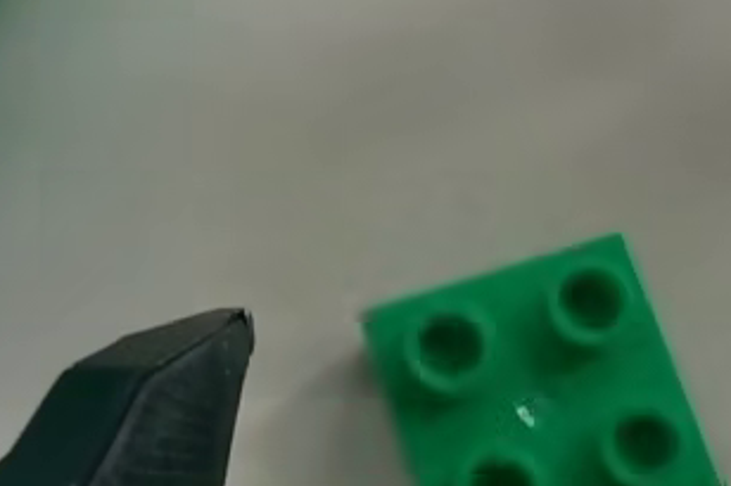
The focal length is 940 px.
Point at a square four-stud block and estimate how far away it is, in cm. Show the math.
Location: (542, 413)
Opposite edges: (406, 459), (670, 353)
Apparent span = sqrt((670 - 406)^2 + (459 - 353)^2) = 284 px
Actual span: about 3.2 cm
Depth = focal length * actual span / apparent span = 940 * 3.2 / 284 = 10.6 cm
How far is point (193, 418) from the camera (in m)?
0.082
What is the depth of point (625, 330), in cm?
10.6
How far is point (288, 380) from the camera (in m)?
0.108
